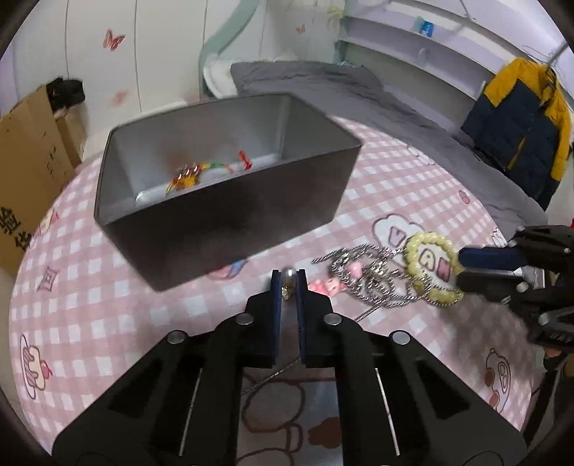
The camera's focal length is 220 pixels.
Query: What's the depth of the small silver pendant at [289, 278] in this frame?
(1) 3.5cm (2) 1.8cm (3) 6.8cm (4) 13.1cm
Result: 4
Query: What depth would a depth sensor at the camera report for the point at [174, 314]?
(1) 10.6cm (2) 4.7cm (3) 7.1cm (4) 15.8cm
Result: 1
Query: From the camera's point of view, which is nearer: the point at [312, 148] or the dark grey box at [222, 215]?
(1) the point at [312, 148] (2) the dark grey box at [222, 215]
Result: 2
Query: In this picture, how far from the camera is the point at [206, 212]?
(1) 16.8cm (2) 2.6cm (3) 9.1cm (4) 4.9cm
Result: 3
